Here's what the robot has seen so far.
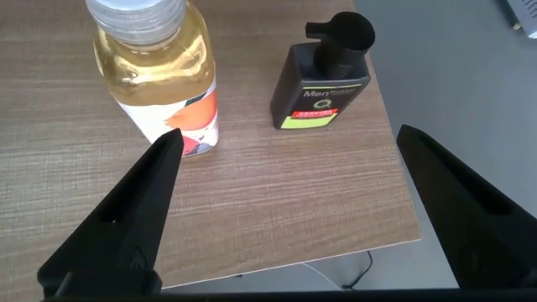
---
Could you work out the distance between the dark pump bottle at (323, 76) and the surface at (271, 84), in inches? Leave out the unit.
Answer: 4.6
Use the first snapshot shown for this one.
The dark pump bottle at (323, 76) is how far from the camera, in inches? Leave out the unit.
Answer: 8.1
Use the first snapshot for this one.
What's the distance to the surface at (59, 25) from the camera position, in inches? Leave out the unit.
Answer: 11.1
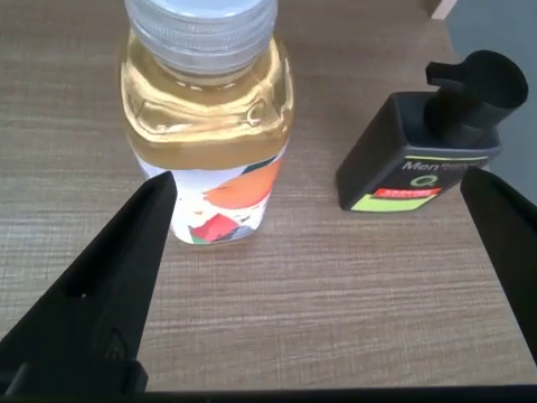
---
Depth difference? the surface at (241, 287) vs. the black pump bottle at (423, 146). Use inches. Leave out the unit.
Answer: 2.5
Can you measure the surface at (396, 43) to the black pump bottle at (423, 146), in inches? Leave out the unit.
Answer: 8.1
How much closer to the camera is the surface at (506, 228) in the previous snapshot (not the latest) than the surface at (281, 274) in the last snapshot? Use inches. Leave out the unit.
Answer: 7.0
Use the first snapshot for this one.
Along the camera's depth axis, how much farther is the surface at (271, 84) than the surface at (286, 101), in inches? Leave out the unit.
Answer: 2.9
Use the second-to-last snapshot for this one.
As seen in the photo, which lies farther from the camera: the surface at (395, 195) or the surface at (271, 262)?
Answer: surface at (395, 195)
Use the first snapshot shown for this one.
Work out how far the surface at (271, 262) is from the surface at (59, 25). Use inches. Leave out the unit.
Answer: 12.8
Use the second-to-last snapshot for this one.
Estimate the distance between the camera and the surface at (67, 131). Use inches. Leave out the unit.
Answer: 10.1
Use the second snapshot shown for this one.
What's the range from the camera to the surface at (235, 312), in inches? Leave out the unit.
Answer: 9.3
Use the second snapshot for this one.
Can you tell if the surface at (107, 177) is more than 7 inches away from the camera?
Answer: yes
